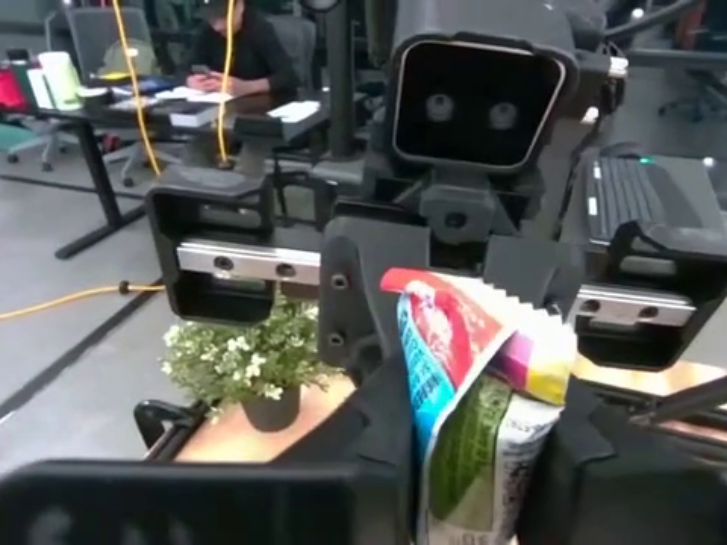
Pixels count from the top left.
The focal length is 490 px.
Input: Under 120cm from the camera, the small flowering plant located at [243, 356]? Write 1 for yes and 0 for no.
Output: 1
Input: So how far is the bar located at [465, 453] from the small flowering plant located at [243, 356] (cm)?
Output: 45.8
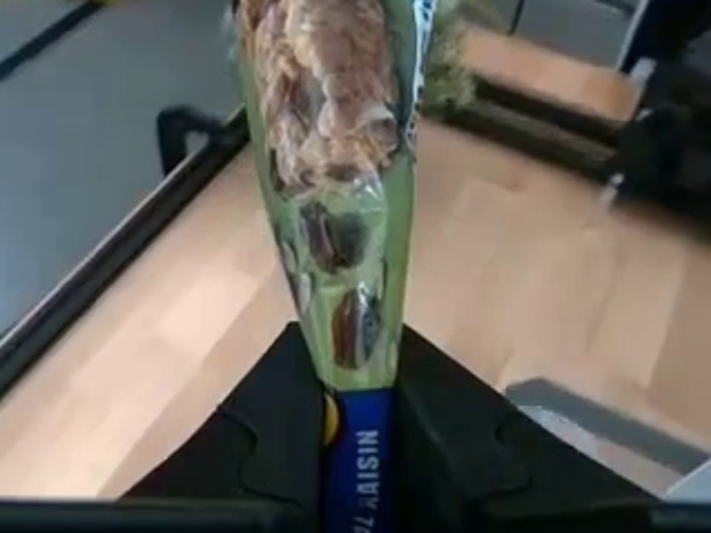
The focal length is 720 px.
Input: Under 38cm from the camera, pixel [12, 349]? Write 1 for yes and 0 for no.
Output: 0
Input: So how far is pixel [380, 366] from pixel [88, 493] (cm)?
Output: 42.8
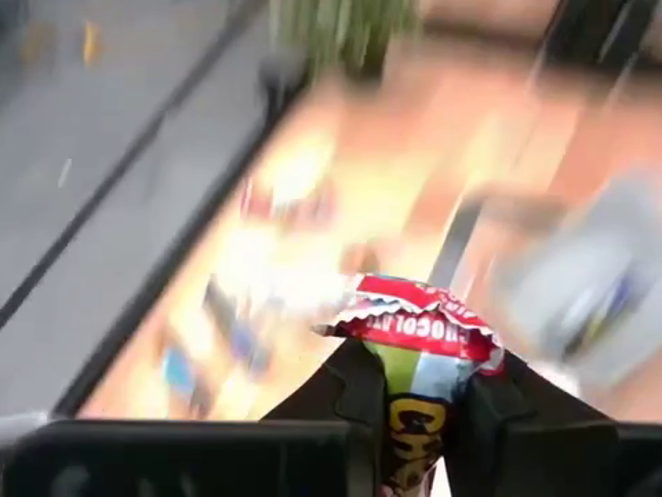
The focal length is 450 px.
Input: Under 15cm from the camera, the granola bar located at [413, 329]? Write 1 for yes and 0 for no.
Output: 1
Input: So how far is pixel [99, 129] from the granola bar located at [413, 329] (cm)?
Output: 245.4
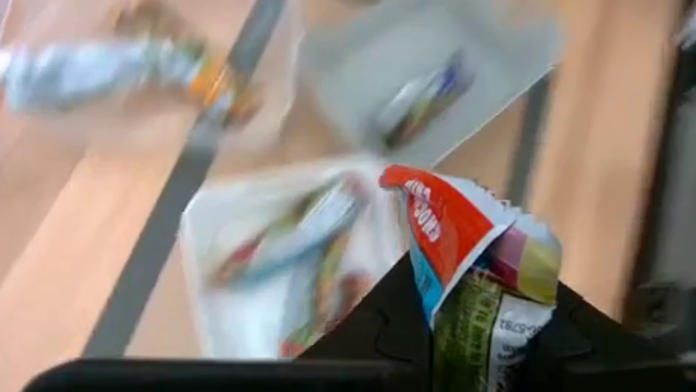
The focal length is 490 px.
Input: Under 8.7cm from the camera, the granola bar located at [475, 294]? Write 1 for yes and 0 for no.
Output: 1
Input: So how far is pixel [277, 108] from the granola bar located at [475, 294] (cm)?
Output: 38.1
